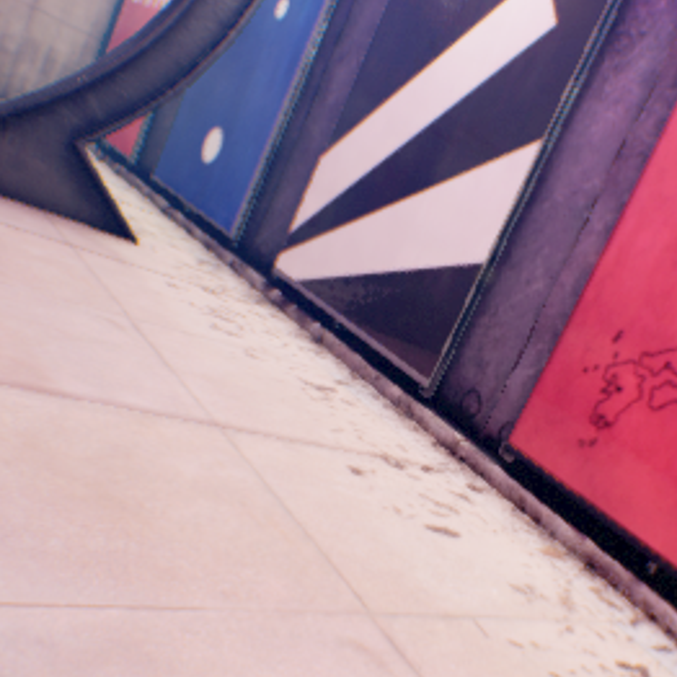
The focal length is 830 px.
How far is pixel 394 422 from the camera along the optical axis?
5561 mm

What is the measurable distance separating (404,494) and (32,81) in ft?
39.4

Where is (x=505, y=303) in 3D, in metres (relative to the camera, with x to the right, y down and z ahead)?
(1.16, -0.23, 5.57)

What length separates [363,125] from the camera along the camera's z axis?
23.9 feet

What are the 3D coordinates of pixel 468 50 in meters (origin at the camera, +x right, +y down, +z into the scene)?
(1.03, -2.16, 6.35)

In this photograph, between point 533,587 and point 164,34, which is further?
point 164,34

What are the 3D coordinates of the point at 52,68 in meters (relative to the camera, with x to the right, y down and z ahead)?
(-4.31, -4.16, 14.15)

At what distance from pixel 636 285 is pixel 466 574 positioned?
2015 mm

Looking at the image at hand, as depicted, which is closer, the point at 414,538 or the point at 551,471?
the point at 414,538

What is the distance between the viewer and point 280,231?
8.28 meters

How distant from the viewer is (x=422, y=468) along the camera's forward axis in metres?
4.81

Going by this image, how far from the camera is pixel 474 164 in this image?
235 inches

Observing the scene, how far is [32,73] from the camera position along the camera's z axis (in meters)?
14.1

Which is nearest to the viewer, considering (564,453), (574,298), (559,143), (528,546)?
(528,546)

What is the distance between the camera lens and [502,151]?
5754 mm

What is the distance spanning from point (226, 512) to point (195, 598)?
2.19 ft

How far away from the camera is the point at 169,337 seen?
17.4 feet

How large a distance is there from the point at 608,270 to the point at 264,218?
4.59m

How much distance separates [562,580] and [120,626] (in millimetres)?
2427

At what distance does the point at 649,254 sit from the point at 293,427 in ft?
7.29

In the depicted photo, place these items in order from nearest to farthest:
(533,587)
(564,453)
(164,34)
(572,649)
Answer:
(572,649) < (533,587) < (564,453) < (164,34)

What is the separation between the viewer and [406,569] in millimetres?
3381

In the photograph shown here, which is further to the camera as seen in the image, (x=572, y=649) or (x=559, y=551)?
(x=559, y=551)
